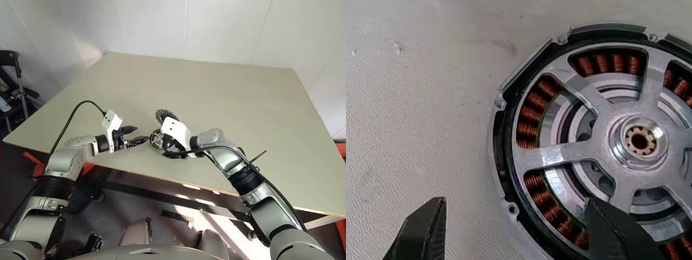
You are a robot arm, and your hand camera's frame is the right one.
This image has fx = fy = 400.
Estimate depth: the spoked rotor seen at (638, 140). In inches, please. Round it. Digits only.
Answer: 5
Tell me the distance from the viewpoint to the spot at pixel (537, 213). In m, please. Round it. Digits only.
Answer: 0.12
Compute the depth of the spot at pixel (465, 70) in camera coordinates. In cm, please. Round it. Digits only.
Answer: 16
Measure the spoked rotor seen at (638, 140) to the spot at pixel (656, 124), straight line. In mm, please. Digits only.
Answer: 8
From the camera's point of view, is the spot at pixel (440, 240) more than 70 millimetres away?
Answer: Yes.
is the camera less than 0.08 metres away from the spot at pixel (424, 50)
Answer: No.
